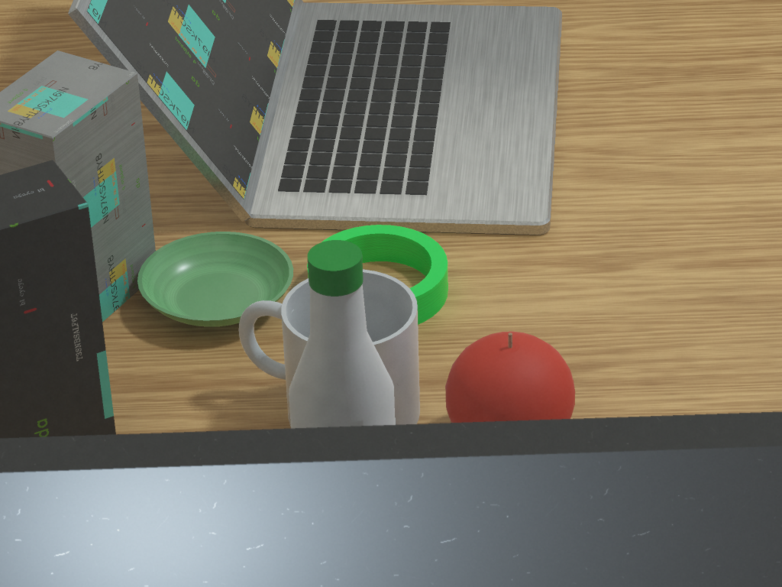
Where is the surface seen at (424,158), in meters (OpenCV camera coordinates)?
(0.026, -0.102, 1.767)

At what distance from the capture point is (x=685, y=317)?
5.294 feet

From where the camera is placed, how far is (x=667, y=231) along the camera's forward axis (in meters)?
1.701

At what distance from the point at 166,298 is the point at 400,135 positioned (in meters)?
0.259

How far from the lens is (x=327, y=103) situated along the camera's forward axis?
1.838m

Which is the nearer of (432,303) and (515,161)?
(432,303)

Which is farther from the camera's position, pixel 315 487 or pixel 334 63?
pixel 334 63

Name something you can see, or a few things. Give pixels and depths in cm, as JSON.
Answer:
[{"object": "bowl", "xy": [214, 277], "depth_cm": 166.2}]

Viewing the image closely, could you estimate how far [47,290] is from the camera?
56.12 inches

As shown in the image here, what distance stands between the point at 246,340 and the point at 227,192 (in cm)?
19.9

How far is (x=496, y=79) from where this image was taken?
186.3 centimetres

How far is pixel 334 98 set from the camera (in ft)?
6.051

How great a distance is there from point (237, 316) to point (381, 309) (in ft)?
0.373

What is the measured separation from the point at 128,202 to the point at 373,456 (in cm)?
79.9

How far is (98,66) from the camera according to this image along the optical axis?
1.586 meters

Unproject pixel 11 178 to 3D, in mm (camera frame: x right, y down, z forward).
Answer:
(-232, -70, 1432)

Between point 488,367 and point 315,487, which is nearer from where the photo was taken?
point 315,487

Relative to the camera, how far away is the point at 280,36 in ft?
6.249
